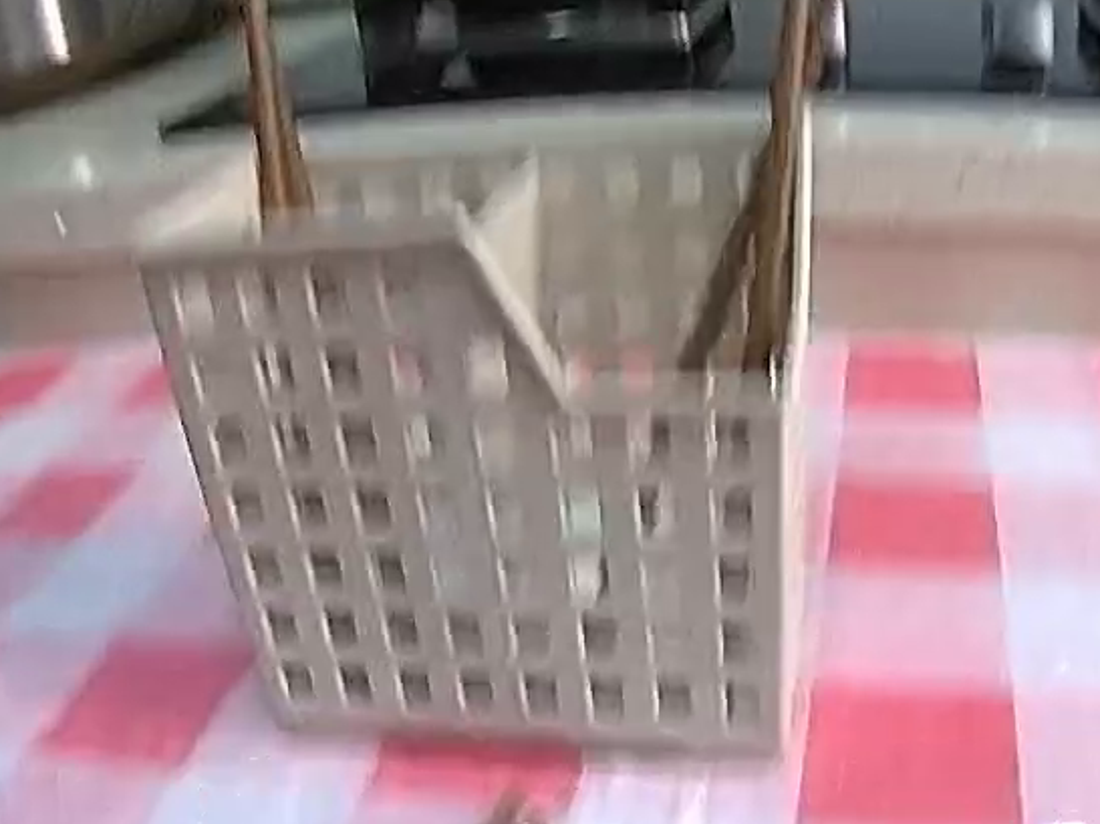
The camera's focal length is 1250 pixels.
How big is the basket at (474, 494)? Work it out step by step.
True size ≈ 15.2 cm
Edge pixels: (474, 160), (474, 734)
Size in the image = 734 - 160 = 574 px
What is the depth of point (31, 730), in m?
0.347
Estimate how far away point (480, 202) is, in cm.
32.1
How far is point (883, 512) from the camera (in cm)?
41.9
